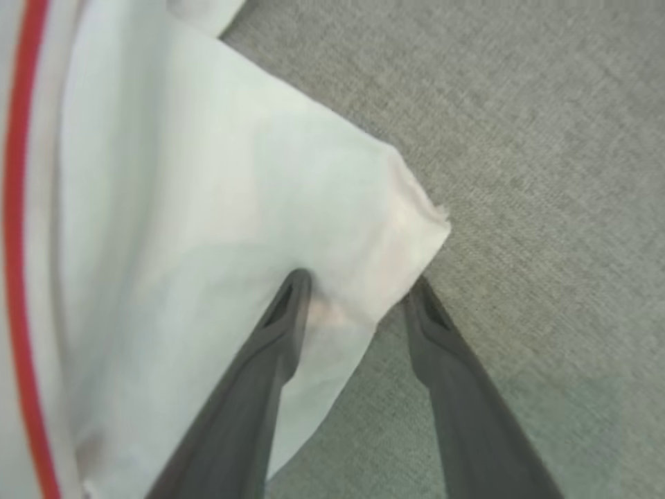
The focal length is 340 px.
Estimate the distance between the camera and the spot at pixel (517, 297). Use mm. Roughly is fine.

approx. 93 mm

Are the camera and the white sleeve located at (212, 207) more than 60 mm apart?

yes

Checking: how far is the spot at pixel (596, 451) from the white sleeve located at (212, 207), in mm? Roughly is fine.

approx. 137 mm

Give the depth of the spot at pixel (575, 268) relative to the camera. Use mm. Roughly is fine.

approx. 92 mm

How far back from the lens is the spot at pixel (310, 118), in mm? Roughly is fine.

approx. 87 mm

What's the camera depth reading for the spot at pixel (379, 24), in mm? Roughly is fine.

approx. 83 mm

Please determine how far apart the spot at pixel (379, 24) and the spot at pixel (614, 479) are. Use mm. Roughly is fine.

approx. 152 mm

